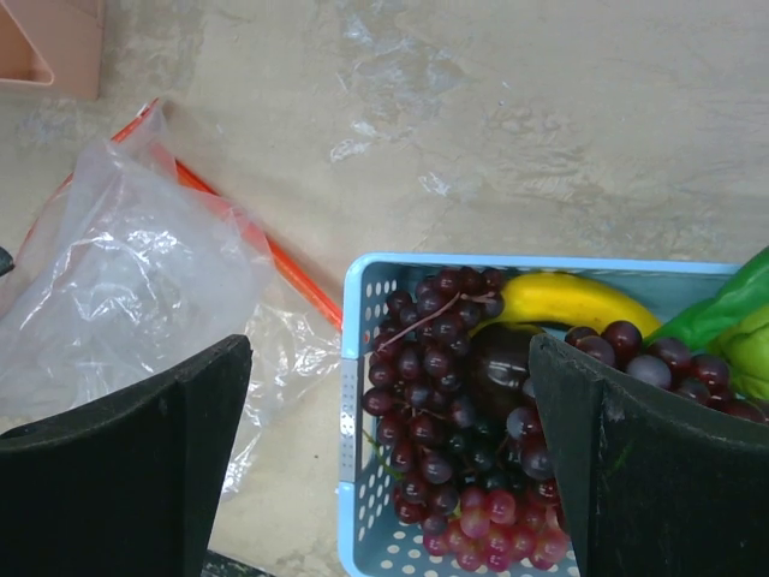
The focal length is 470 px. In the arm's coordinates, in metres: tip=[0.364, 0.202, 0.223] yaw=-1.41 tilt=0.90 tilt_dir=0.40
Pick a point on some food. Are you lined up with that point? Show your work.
Food: pixel (537, 297)
Spot straight below the gripper: (458, 315)
Offset right in the picture ≈ 0.046 m
Offset up in the picture ≈ 0.010 m
Picture right, in the arm's axes = (cos(yaw), sin(yaw)) = (cos(-1.41), sin(-1.41)) = (0.160, -0.987)
Picture up, in the arm's axes = (-sin(yaw), cos(yaw)) = (0.987, 0.160)
Move = offset right * picture right + offset up * picture up = 0.046 * (0.160, -0.987) + 0.010 * (0.987, 0.160) = (0.017, -0.044) m
Goal = tip + move = (0.364, 0.202) + (0.017, -0.044) = (0.381, 0.158) m
Length of the move = sqrt(0.017^2 + (-0.044)^2) = 0.047 m
Lined up (within 0.02 m)? 0.047 >= 0.02, so no
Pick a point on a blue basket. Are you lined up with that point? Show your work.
Blue basket: pixel (377, 546)
Spot straight below the gripper: (458, 315)
Offset right in the picture ≈ -0.056 m
Offset up in the picture ≈ -0.160 m
Picture right, in the arm's axes = (cos(yaw), sin(yaw)) = (cos(-1.41), sin(-1.41)) = (0.160, -0.987)
Picture up, in the arm's axes = (-sin(yaw), cos(yaw)) = (0.987, 0.160)
Move = offset right * picture right + offset up * picture up = -0.056 * (0.160, -0.987) + (-0.160) * (0.987, 0.160) = (-0.167, 0.030) m
Goal = tip + move = (0.364, 0.202) + (-0.167, 0.030) = (0.197, 0.232) m
Length of the move = sqrt((-0.167)^2 + 0.030^2) = 0.170 m
Lined up (within 0.02 m)? 0.170 >= 0.02, so no
